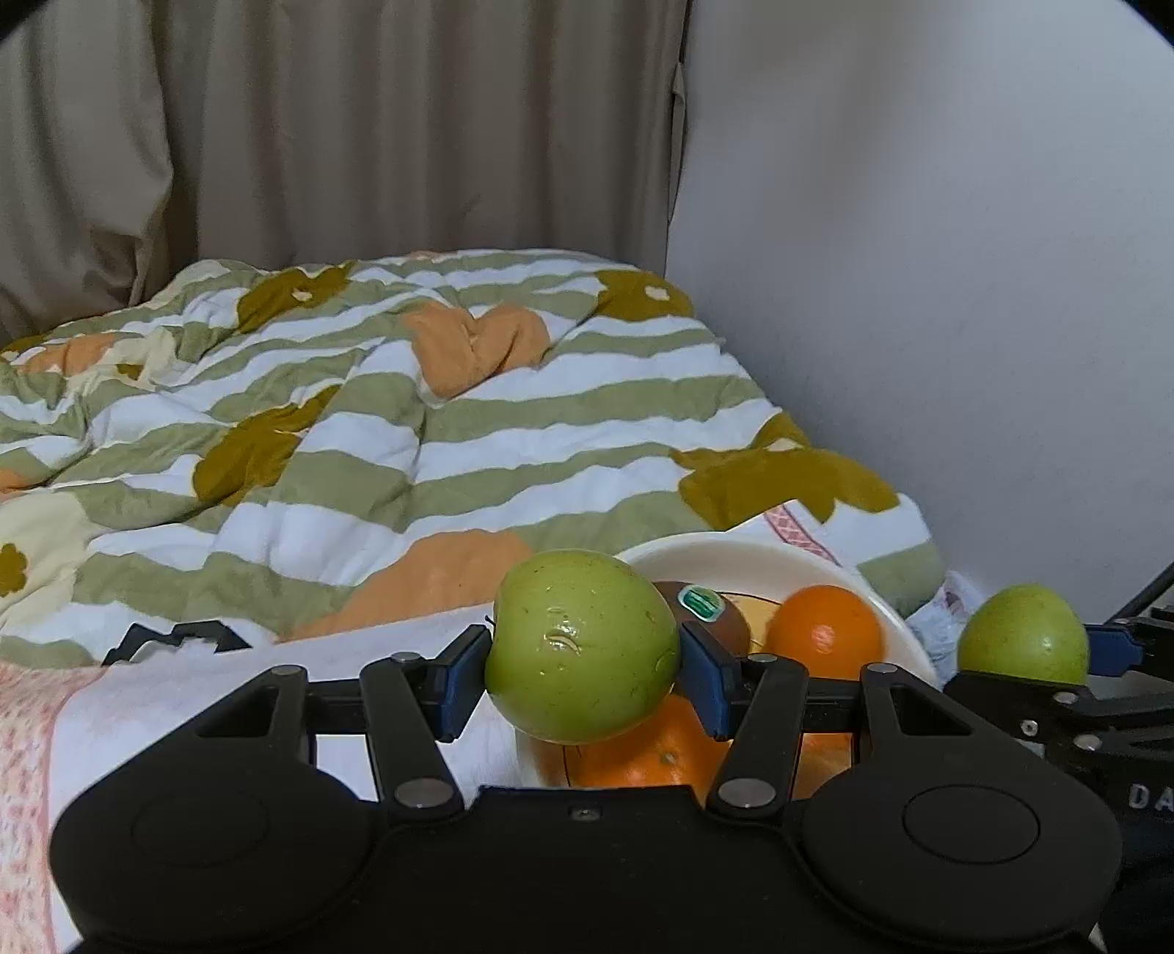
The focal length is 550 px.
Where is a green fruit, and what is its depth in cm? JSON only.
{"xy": [580, 664], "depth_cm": 12.5}
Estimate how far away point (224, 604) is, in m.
0.39
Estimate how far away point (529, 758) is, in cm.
18.5
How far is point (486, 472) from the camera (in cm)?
61.0
